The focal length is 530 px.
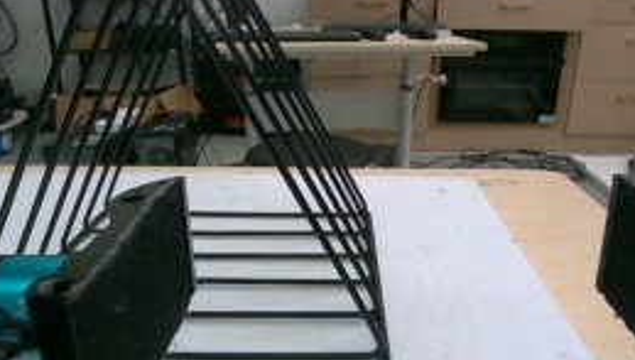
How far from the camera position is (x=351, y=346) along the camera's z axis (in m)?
0.24

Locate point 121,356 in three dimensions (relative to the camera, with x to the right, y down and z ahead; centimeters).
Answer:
(-2.7, 2.4, 7.4)

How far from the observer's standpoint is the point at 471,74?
263.7 cm

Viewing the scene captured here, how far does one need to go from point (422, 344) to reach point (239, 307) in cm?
9.5

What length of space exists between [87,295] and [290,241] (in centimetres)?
28.3

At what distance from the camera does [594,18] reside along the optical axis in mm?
2467

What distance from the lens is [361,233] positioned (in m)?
0.34

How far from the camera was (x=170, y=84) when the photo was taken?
9.678 ft

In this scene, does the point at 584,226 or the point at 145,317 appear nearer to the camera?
the point at 145,317

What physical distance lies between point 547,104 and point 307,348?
2744 millimetres

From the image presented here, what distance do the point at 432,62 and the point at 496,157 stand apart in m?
0.57

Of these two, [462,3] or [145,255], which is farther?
[462,3]

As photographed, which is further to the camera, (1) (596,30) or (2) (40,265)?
(1) (596,30)

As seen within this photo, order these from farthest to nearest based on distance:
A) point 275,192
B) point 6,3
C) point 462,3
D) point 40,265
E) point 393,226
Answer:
point 6,3 → point 462,3 → point 275,192 → point 393,226 → point 40,265

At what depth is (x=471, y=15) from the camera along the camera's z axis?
97.10 inches

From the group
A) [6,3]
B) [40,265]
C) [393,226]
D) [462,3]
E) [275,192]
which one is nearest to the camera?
[40,265]

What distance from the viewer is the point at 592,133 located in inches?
104.66

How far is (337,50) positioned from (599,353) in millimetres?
1325

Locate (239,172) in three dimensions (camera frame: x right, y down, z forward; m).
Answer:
(-0.068, -0.006, 0.475)

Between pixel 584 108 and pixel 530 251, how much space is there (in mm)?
2588

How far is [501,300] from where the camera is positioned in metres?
0.28

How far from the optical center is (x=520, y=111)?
2.69m

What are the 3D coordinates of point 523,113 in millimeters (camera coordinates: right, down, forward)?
(1060, -340, 2692)
